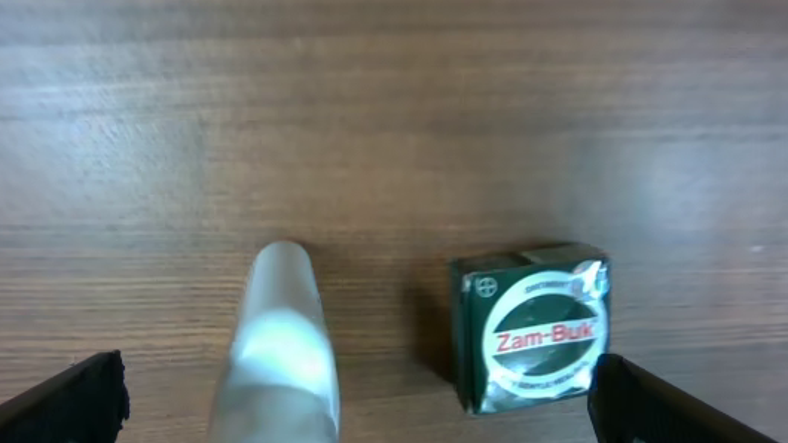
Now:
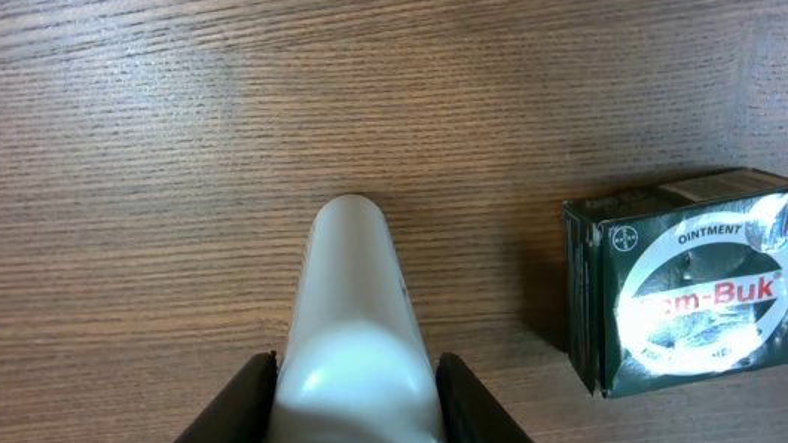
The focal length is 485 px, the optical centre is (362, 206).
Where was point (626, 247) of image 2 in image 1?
[488, 293]
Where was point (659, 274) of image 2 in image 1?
[512, 315]
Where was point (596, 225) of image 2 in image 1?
[467, 275]
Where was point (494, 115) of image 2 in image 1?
[399, 191]
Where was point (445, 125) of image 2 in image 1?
[362, 196]
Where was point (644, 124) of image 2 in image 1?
[507, 206]
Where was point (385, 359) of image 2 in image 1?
[296, 334]
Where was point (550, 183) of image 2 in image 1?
[440, 245]
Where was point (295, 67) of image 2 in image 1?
[251, 144]
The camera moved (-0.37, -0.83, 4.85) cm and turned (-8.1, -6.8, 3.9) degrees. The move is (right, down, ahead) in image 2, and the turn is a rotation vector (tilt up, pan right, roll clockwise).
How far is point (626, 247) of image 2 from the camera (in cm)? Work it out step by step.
Same point in image 1: (488, 293)
Lens distortion: small
Corrected for the turn = (488, 293) rotated by (8.1, 6.8, -3.9) degrees = (553, 215)
Parallax in x = 553 - 626 = -73 px
Pixels from centre = 553 - 362 = 191 px
Depth = (focal length × move right - pixels from centre × move ahead) / parallax = (485 × (-0.37) - 191 × 4.85) / (-73) = (-179.45 - 926.35) / (-73) = -1105.8 / (-73) = 15.1 cm
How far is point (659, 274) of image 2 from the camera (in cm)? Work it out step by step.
Same point in image 1: (512, 315)
Lens distortion: small
Corrected for the turn = (512, 315) rotated by (8.1, 6.8, -3.9) degrees = (579, 235)
Parallax in x = 579 - 659 = -80 px
Pixels from centre = 579 - 362 = 217 px
Depth = (focal length × move right - pixels from centre × move ahead) / parallax = (485 × (-0.37) - 217 × 4.85) / (-80) = (-179.45 - 1052.45) / (-80) = -1231.9 / (-80) = 15.4 cm
